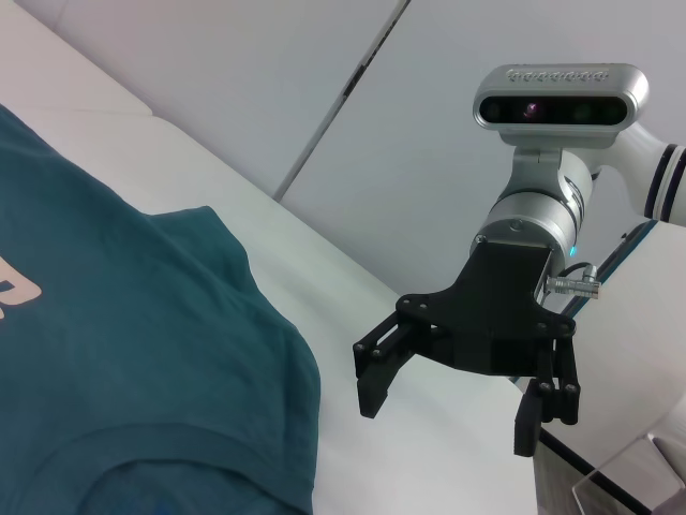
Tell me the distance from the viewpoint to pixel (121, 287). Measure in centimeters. 45.4 centimeters
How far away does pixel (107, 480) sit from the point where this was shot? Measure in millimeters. 305 millimeters
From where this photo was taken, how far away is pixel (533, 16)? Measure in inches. 30.3 inches
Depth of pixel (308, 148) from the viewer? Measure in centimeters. 86.0 centimeters
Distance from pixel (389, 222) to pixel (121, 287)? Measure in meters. 0.464 meters
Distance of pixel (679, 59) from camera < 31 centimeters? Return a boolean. false
